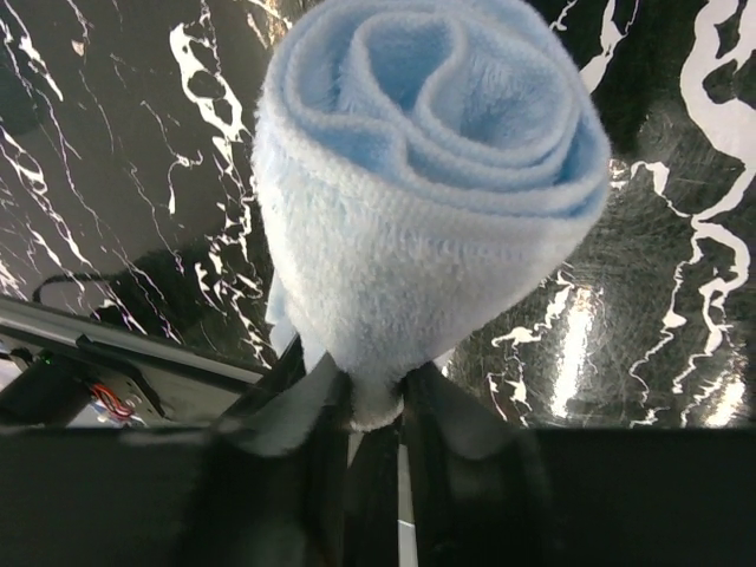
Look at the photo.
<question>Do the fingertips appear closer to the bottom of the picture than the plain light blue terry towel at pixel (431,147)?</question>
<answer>Yes.</answer>
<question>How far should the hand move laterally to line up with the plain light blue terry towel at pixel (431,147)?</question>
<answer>That's 0.011 m right.</answer>
